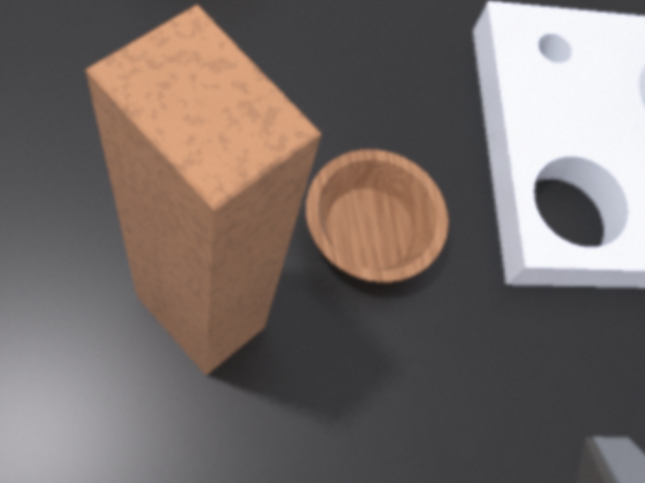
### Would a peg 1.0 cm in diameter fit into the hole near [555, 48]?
yes

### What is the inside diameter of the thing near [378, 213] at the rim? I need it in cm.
5.1

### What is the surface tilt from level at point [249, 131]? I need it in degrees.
0

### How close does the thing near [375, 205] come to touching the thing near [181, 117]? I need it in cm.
3.4

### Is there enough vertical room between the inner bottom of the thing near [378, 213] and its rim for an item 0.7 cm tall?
yes

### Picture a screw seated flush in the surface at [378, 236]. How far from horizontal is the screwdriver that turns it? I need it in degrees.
90

